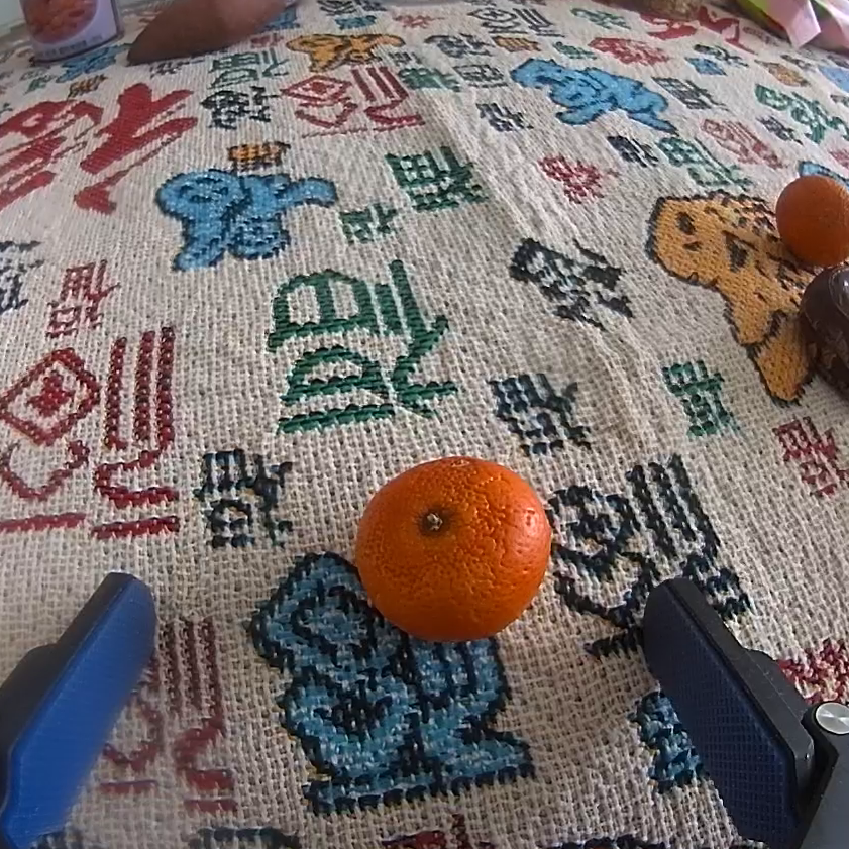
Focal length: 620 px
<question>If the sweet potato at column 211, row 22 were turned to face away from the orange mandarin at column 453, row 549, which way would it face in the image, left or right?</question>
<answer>left</answer>
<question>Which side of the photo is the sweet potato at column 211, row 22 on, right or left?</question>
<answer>left</answer>
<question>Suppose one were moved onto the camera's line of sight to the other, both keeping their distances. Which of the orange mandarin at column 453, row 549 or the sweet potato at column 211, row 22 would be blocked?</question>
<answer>the sweet potato</answer>
